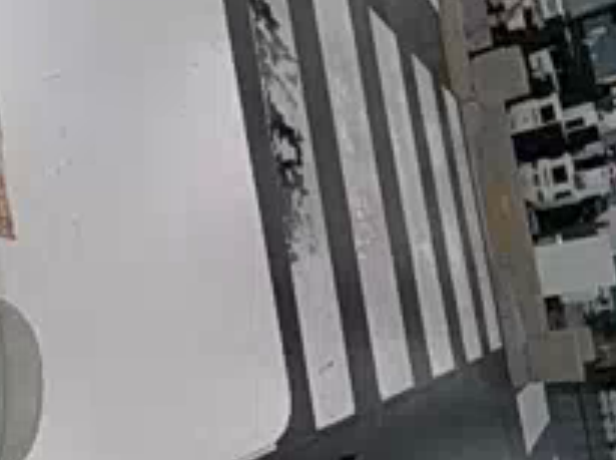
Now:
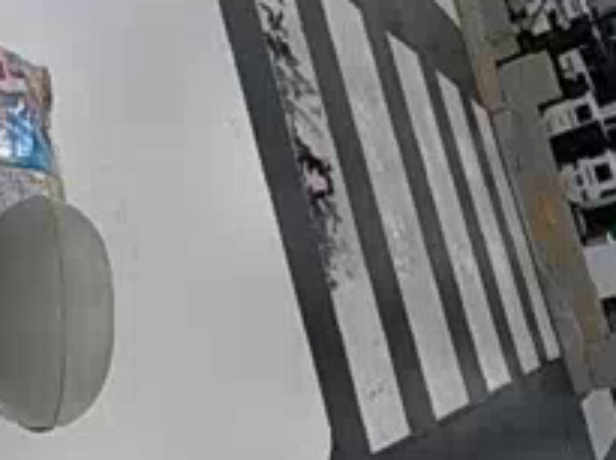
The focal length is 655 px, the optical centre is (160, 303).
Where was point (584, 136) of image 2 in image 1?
[546, 137]
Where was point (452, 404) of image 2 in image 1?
[397, 386]
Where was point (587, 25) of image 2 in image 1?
[560, 26]
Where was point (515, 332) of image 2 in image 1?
[463, 321]
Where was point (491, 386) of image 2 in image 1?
[435, 372]
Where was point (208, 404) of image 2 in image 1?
[156, 353]
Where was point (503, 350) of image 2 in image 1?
[450, 338]
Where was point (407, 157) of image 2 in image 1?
[376, 137]
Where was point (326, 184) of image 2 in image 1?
[295, 155]
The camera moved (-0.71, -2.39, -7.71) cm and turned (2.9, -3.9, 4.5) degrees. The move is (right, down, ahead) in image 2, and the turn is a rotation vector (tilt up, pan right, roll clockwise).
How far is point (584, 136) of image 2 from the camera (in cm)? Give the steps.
Same point in image 1: (546, 137)
Lens distortion: small
Corrected for the turn = (546, 137) rotated by (-2.9, 3.9, -4.5) degrees = (589, 133)
Disparity in x = 589 - 584 = 5 px, too small to triangulate
Depth ≈ 779.6 cm
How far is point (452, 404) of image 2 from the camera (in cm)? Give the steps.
Same point in image 1: (397, 386)
Lens distortion: small
Corrected for the turn = (397, 386) rotated by (-2.9, 3.9, -4.5) degrees = (458, 401)
Disparity in x = 458 - 452 = 6 px, too small to triangulate
Depth ≈ 314.9 cm
